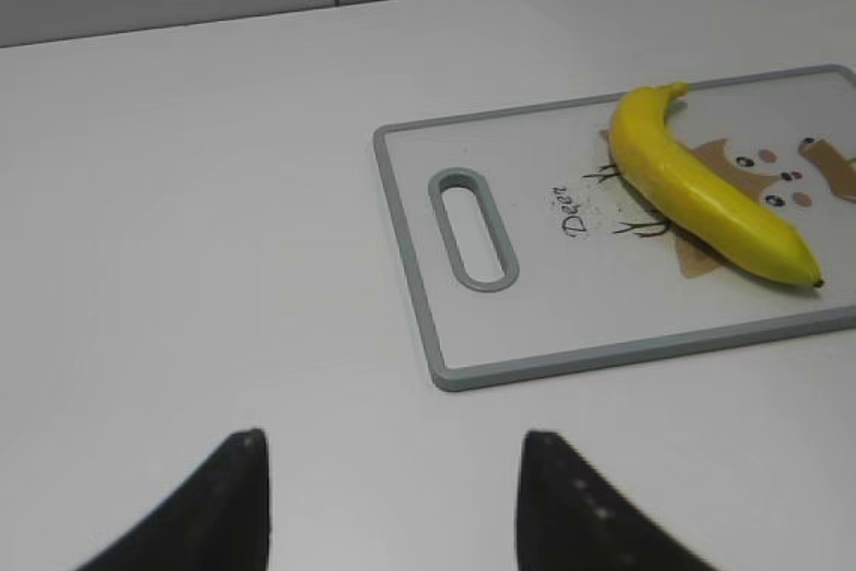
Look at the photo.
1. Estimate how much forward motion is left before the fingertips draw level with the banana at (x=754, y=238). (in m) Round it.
0.29
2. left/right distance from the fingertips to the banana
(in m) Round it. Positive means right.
0.20
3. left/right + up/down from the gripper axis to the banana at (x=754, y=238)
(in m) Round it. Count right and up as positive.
0.20, -0.04
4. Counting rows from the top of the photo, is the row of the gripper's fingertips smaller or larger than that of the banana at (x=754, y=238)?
larger
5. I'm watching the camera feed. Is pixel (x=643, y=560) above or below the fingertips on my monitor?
below
